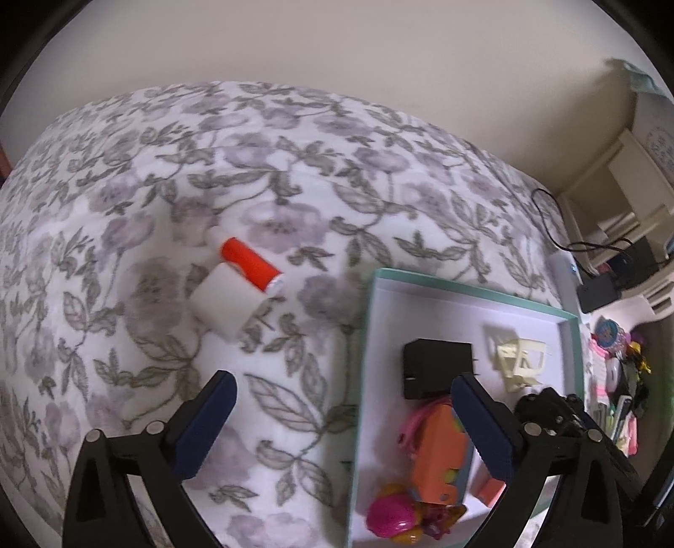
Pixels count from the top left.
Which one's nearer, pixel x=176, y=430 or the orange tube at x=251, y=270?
pixel x=176, y=430
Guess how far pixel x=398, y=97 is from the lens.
about 32.4 cm
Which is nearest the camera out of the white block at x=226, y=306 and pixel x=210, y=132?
the white block at x=226, y=306
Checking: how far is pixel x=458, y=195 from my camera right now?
about 28.0 cm
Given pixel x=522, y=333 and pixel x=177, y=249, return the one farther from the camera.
pixel x=522, y=333
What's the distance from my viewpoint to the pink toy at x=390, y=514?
about 11.8 cm
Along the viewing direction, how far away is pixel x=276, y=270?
about 17.3 cm
